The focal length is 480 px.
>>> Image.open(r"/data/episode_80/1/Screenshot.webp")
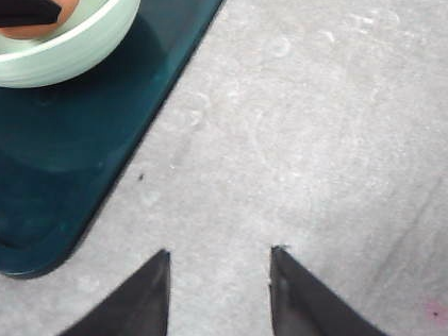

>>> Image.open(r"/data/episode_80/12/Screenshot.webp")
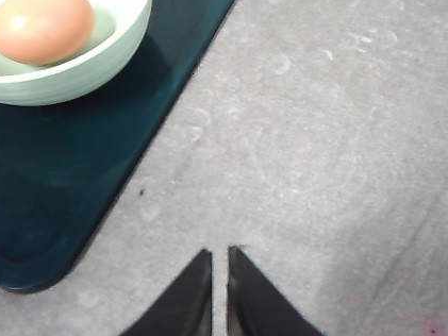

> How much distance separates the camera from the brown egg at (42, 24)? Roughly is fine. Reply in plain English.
The distance between the camera and the brown egg at (42, 24) comes out to 26cm.
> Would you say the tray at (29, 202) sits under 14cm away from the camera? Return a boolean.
False
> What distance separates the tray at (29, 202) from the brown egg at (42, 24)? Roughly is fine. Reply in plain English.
The tray at (29, 202) and the brown egg at (42, 24) are 10cm apart.
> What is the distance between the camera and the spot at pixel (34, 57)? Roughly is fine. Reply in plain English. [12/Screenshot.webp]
The distance between the camera and the spot at pixel (34, 57) comes out to 26cm.
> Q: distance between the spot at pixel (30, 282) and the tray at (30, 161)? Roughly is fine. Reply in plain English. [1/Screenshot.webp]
Measured in 3D, the distance from the spot at pixel (30, 282) to the tray at (30, 161) is 6cm.
